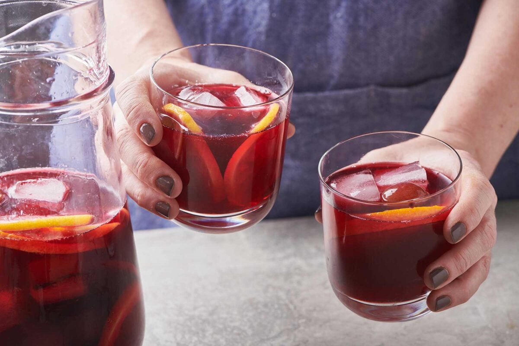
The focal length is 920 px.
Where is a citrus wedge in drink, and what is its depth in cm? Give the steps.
Position in the image: (254, 163)
Edge pixels: (238, 205), (277, 104)
Apparent size = √((277 - 238)² + (205 - 104)²) = 108 px
Real size ≈ 6.6 cm
Distance = focal length × real size / apparent size = 920 × 6.6 / 108 = 56.2 cm
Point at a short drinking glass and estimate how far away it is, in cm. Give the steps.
Position in the image: (386, 219)
Edge pixels: (373, 318), (398, 132)
Apparent size = √((398 - 373)² + (318 - 132)²) = 188 px
Real size ≈ 11.5 cm
Distance = focal length × real size / apparent size = 920 × 11.5 / 188 = 56.3 cm
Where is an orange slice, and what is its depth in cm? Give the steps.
Position in the image: (406, 213)
Edge pixels: (368, 216), (443, 207)
Apparent size = √((443 - 368)² + (216 - 207)²) = 76 px
Real size ≈ 4.4 cm
Distance = focal length × real size / apparent size = 920 × 4.4 / 76 = 53.3 cm
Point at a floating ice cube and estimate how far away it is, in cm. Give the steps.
Position in the image: (40, 190)
Edge pixels: (8, 190), (68, 190)
Apparent size = 68 - 8 = 60 px
Real size ≈ 3.1 cm
Distance = focal length × real size / apparent size = 920 × 3.1 / 60 = 47.5 cm
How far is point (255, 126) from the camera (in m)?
0.55
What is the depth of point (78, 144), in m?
0.47
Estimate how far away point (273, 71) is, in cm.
60.3
